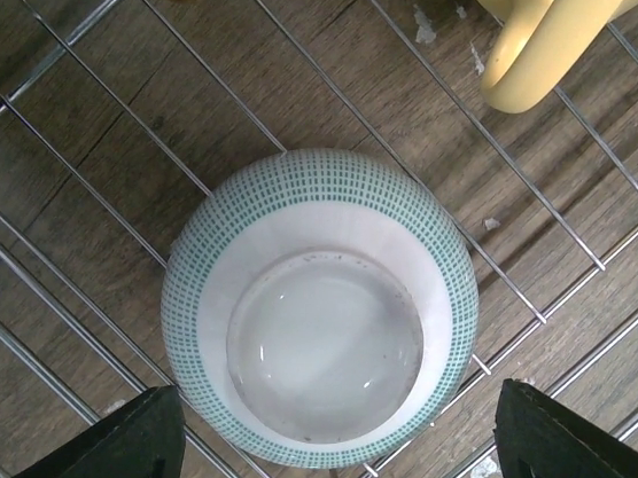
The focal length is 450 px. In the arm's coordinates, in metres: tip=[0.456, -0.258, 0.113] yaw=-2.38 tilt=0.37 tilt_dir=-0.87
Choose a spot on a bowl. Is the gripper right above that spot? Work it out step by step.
Bowl: pixel (319, 307)
Where the gripper would land: (338, 385)
Gap right in the image ≈ -0.005 m
Gap up in the image ≈ 0.020 m
Image right, in the arm's axes = (cos(yaw), sin(yaw)) = (cos(-2.38), sin(-2.38)) = (-0.724, -0.690)
Image up, in the arm's axes = (-sin(yaw), cos(yaw)) = (0.690, -0.724)
Move = gap right · image right + gap up · image up = -0.005 · (-0.724, -0.690) + 0.020 · (0.690, -0.724) = (0.017, -0.011) m
Goal = tip + move = (0.456, -0.258) + (0.017, -0.011) = (0.473, -0.269) m
Distance to move = √(0.017² + (-0.011)²) = 0.02025 m
Lined up (within 0.02 m)? 0.02025 ≥ 0.02, so no
